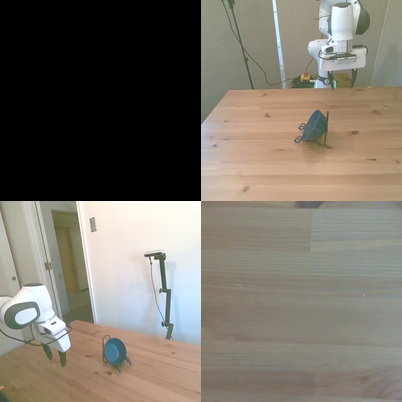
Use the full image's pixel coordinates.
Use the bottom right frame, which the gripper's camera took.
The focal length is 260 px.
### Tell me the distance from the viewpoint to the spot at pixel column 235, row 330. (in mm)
Roughly 247 mm.

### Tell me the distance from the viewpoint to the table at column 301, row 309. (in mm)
Roughly 248 mm.

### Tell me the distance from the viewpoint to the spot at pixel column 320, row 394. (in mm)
Roughly 234 mm.

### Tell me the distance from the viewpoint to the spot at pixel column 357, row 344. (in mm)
Roughly 240 mm.

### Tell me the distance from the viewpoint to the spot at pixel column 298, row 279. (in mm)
Roughly 253 mm.

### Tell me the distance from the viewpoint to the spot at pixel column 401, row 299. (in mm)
Roughly 245 mm.

